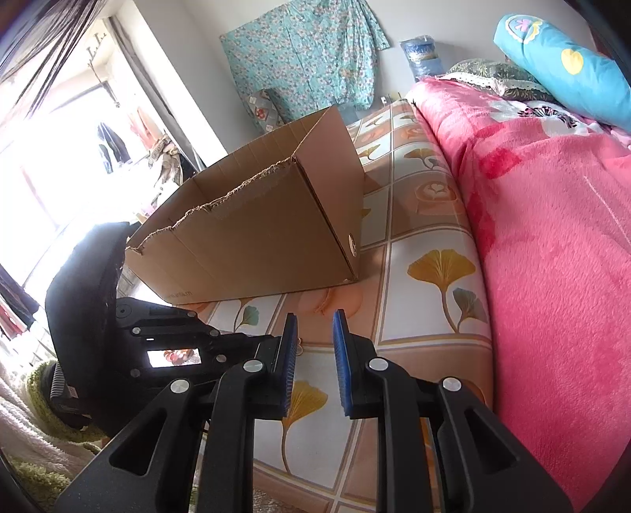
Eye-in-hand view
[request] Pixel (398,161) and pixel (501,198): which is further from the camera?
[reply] pixel (398,161)
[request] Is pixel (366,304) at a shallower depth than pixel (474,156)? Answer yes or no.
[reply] yes
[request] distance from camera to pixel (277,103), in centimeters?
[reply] 178.7 cm
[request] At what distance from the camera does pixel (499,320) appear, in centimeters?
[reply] 11.2 cm
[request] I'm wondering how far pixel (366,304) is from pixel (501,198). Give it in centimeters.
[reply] 14.3 cm
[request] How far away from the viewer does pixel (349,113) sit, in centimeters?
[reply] 163.9 cm
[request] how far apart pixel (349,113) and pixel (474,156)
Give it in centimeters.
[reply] 178.0 cm
